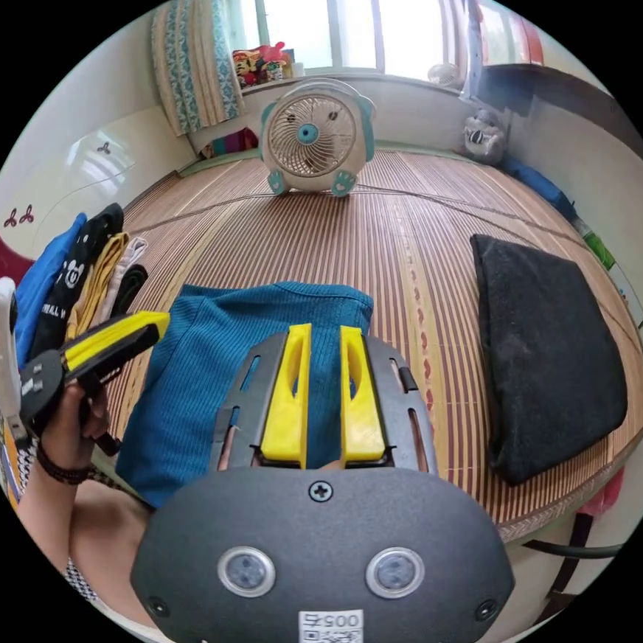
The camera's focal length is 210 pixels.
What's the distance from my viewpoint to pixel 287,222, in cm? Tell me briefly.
In camera coordinates, pixel 287,222 has a depth of 43.3 cm.
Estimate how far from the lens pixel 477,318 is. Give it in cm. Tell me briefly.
The depth of pixel 477,318 is 24.7 cm.
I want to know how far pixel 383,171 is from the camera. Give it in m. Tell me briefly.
The z-distance from the camera to pixel 383,171 is 0.622 m.
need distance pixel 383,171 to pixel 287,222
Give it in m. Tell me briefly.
From pixel 383,171 to pixel 287,222 it is 0.482 m.
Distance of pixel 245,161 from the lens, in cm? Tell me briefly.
Pixel 245,161 has a depth from the camera of 94.4 cm.
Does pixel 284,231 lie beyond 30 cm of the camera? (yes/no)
yes
